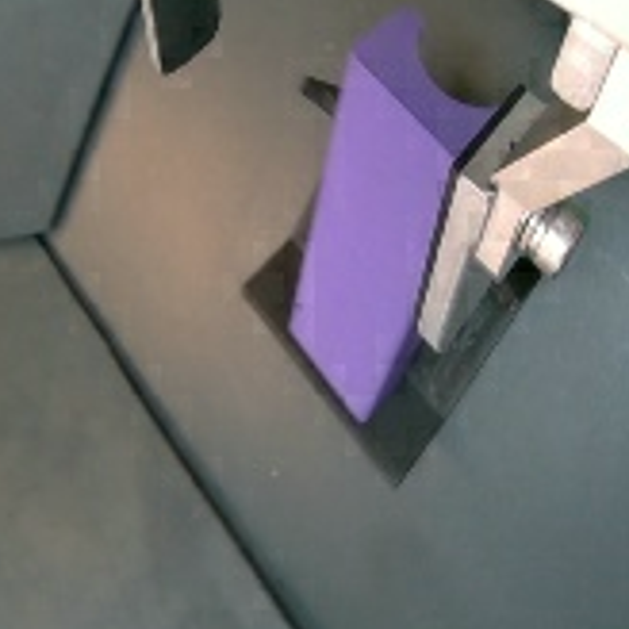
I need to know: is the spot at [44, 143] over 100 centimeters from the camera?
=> no
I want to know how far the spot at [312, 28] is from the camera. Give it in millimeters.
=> 348 millimeters
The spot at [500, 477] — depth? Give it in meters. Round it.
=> 0.33 meters
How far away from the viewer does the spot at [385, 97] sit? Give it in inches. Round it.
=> 8 inches
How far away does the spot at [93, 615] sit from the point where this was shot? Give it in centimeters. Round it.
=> 38 centimeters
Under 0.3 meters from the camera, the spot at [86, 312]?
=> no
